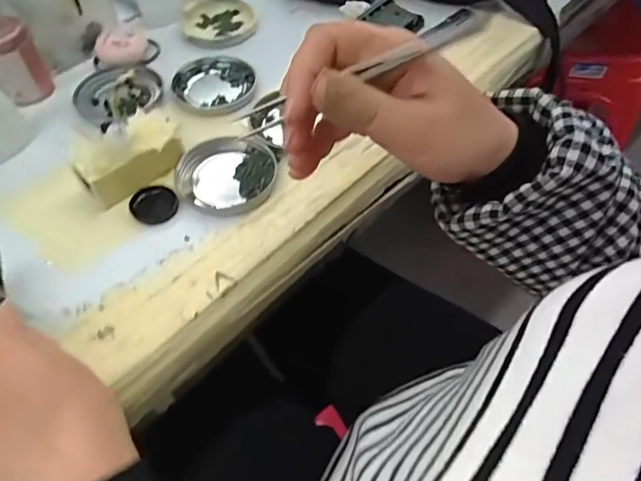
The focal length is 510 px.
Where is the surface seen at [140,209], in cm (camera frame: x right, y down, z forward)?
(-13.8, -2.3, 39.0)

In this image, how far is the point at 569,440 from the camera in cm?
17.2

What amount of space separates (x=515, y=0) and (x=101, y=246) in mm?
485

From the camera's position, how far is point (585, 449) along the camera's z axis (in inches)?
6.62

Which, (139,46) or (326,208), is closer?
(326,208)

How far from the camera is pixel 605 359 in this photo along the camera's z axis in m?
0.185

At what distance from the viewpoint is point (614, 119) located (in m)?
1.169

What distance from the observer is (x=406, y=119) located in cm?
23.6

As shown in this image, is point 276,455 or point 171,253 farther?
point 276,455

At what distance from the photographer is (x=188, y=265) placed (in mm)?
364

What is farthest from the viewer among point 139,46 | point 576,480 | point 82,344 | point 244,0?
point 244,0

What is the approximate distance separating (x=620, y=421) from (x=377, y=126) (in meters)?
0.152

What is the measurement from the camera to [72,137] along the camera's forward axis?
452 millimetres

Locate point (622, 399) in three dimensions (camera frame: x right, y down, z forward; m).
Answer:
(0.104, 0.055, 0.175)

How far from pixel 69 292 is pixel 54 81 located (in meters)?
0.256

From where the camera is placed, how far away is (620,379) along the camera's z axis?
179mm

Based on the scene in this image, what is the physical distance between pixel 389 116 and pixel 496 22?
0.381m

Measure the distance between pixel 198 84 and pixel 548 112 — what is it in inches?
12.95

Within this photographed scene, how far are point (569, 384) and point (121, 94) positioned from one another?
0.456m

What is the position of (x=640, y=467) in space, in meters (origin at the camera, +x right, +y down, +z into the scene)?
(0.099, 0.070, 0.157)

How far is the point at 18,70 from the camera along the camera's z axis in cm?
44.6

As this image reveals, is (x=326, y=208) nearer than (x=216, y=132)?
Yes

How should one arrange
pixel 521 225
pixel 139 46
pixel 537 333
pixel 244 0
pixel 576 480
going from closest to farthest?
pixel 576 480, pixel 537 333, pixel 521 225, pixel 139 46, pixel 244 0
